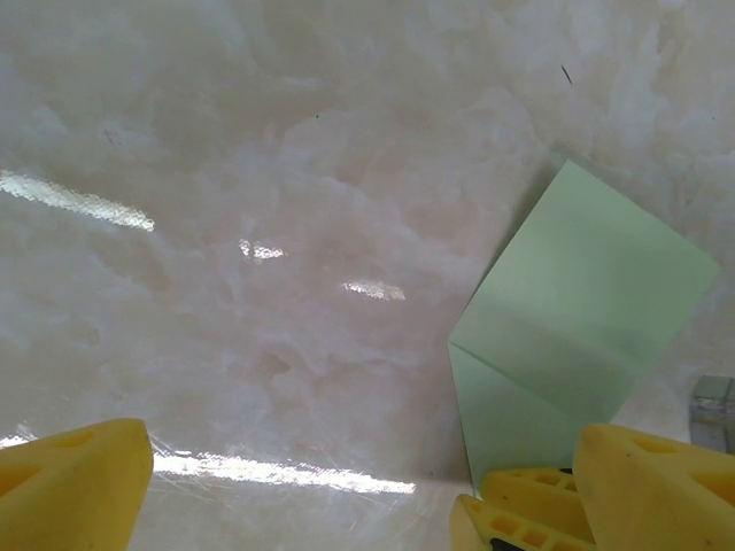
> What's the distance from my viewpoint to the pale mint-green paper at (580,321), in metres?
Looks like 0.225 m.
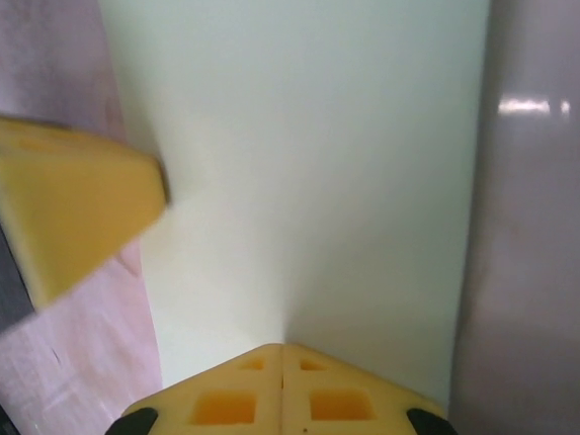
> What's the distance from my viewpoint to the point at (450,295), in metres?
Looks like 0.065 m.
